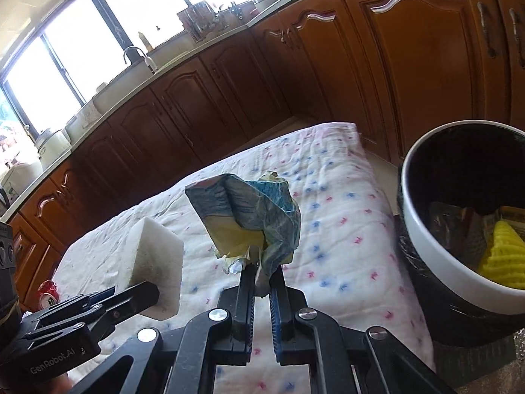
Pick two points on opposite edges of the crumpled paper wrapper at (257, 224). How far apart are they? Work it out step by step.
Physical size ≈ 5.0 cm
Edge pixels: (214, 246), (297, 205)
Size in pixels = √((297 - 214)² + (246 - 205)²) = 93 px
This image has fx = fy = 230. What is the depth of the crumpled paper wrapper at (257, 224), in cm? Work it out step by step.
Distance from the camera = focal length × physical size / size in pixels = 230 × 5.0 / 93 = 12.4 cm
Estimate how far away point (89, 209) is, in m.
1.161
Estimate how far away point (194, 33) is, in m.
1.365
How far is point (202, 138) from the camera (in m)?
1.454
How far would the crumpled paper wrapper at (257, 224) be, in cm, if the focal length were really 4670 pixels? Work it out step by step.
Distance from the camera = focal length × physical size / size in pixels = 4670 × 5.0 / 93 = 251.1 cm
